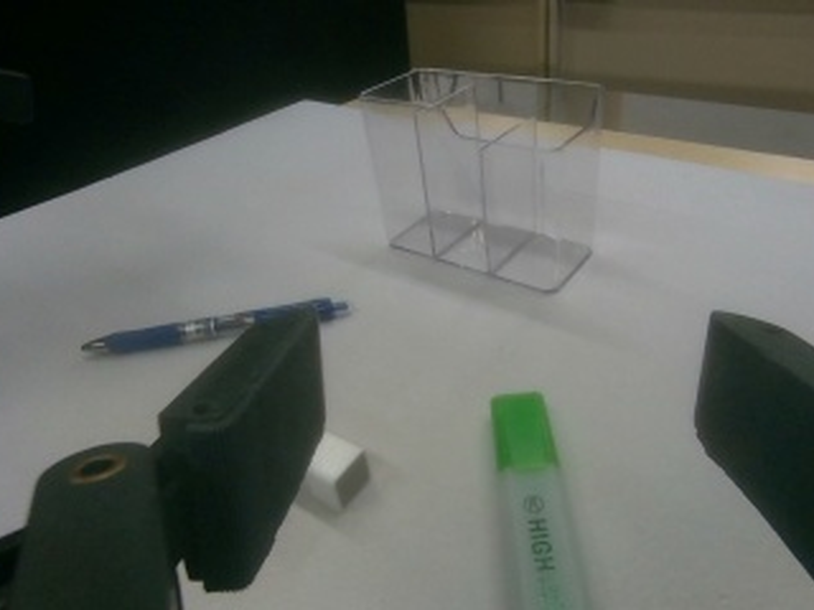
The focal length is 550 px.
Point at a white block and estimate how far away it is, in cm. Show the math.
Location: (339, 474)
Edges: (323, 501), (350, 446)
Span in pixels = sqrt((350 - 323)**2 + (501 - 446)**2) = 61 px
True span ~ 2.4 cm
Depth = focal length * true span / span in pixels = 550 * 2.4 / 61 = 21.6 cm
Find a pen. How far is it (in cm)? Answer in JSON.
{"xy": [166, 336], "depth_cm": 30.2}
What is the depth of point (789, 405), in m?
0.077
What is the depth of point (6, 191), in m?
0.771
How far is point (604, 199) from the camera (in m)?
0.404
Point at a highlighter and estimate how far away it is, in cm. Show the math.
Location: (538, 512)
Edges: (504, 508), (564, 498)
Span in pixels = sqrt((564 - 504)**2 + (508 - 498)**2) = 61 px
True span ~ 2.1 cm
Depth = focal length * true span / span in pixels = 550 * 2.1 / 61 = 18.9 cm
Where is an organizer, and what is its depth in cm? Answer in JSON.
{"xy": [461, 141], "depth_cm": 28.9}
